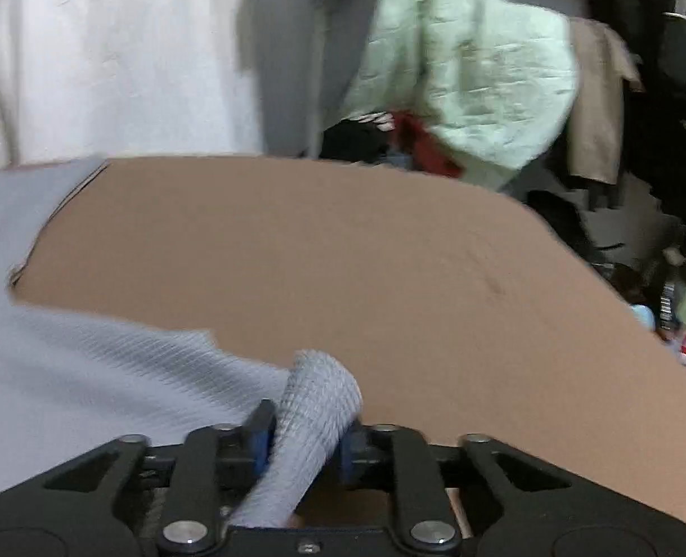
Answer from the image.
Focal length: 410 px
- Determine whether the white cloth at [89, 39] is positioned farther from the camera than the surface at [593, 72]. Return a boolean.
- false
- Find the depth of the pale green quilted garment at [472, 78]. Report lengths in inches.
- It's about 31.9 in away.
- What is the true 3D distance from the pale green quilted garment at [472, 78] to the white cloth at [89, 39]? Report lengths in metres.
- Around 0.796 m.
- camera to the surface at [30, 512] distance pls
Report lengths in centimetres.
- Looks like 4.6 cm.
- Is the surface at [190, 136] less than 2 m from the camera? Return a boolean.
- true
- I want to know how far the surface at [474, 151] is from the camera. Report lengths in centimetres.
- That's 86.2 cm.
